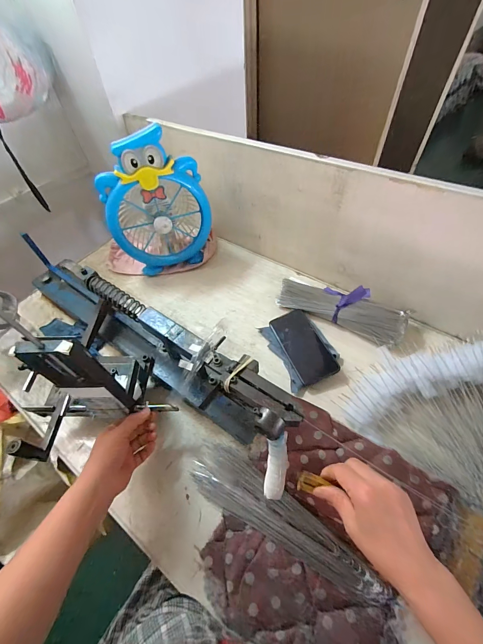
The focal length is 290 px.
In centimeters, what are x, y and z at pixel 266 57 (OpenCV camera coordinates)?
(10.7, -114.6, 125.1)

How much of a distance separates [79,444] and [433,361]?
2.100 ft

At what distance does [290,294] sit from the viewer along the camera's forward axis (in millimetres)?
638

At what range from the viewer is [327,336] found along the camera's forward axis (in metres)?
0.607

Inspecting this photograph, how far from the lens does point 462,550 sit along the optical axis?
13.67 inches

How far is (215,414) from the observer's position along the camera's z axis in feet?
1.596

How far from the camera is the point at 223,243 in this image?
2.609 ft

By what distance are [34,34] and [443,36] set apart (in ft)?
6.835

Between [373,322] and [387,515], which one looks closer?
[387,515]

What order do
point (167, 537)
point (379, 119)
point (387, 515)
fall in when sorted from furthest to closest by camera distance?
point (379, 119)
point (167, 537)
point (387, 515)

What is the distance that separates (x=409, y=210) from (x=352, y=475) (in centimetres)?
41.3

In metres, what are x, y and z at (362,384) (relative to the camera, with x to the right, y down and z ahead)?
(0.208, 0.108, 0.496)

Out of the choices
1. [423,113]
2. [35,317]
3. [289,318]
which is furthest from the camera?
[423,113]

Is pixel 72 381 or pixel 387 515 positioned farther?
pixel 72 381

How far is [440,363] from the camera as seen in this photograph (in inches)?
19.56

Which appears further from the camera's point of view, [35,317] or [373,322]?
[35,317]

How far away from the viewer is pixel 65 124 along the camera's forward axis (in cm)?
92.6

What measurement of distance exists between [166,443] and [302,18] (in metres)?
1.413

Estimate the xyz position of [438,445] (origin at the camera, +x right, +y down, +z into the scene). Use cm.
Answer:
(31.0, 19.5, 45.4)

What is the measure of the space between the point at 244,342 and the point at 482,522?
1.445 feet

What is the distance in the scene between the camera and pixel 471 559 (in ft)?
1.128

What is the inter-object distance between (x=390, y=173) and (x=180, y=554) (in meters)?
0.654

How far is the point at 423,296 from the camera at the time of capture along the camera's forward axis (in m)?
0.549
